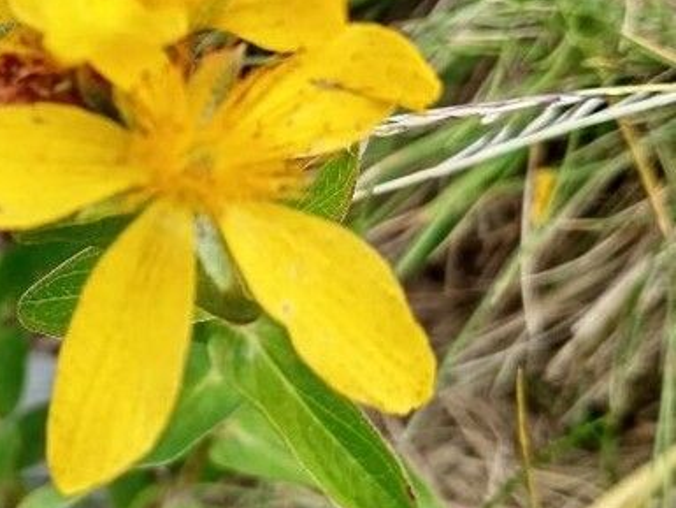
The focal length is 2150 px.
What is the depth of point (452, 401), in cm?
17.1
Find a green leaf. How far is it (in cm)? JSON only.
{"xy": [316, 426], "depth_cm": 10.3}
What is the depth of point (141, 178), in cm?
9.6
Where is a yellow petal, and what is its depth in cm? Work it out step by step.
Location: (125, 352)
Edges: (72, 493), (171, 204)
Size in pixels = √((171 − 72)² + (493 − 204)²) = 305 px
Real size ≈ 1.3 cm
Depth = focal length × real size ÷ size in pixels = 2150 × 1.3 ÷ 305 = 9.2 cm
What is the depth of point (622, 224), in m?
0.167
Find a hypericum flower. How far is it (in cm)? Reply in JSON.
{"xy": [158, 245], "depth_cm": 9.6}
